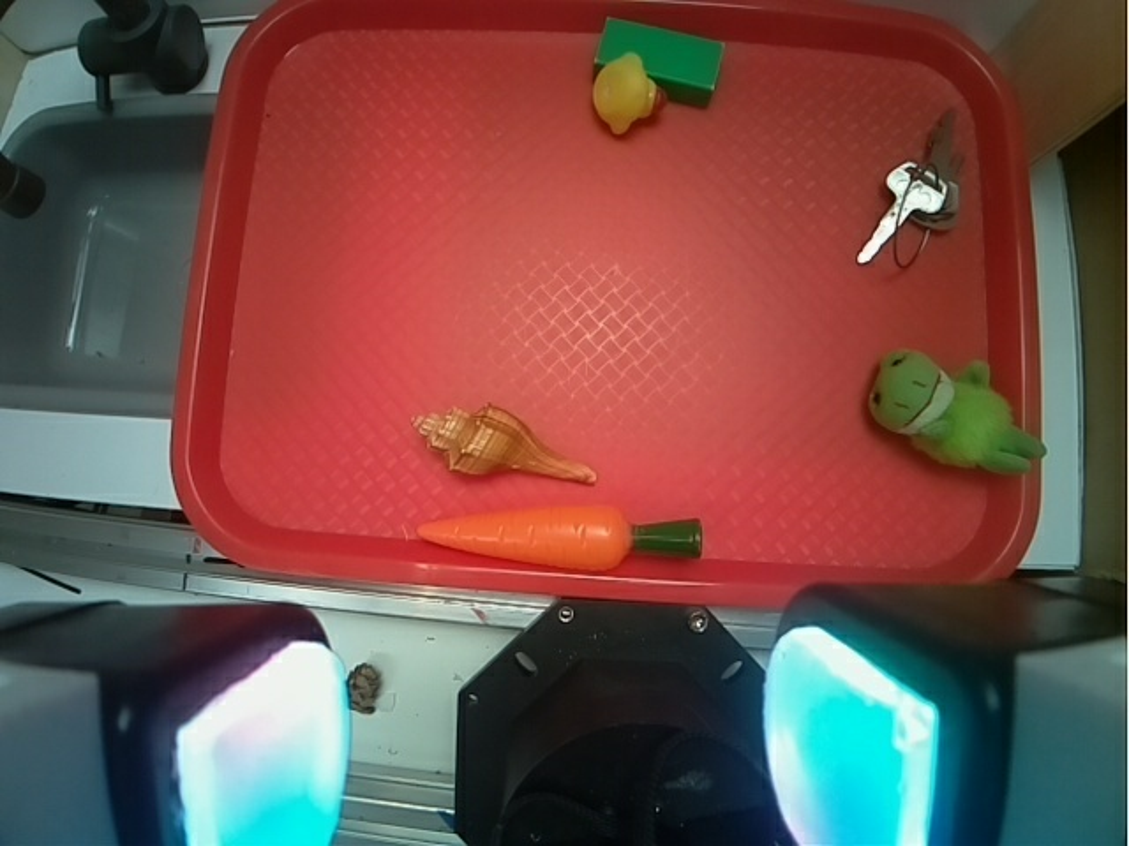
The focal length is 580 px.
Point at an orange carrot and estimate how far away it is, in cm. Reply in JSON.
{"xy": [549, 534], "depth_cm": 25.6}
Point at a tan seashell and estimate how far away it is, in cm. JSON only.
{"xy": [496, 446], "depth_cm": 26.3}
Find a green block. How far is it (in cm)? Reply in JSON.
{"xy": [669, 59], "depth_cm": 27.8}
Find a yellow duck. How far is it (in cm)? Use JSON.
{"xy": [627, 97], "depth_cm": 26.9}
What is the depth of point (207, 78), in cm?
31.5
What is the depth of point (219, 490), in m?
0.282
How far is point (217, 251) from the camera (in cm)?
28.6
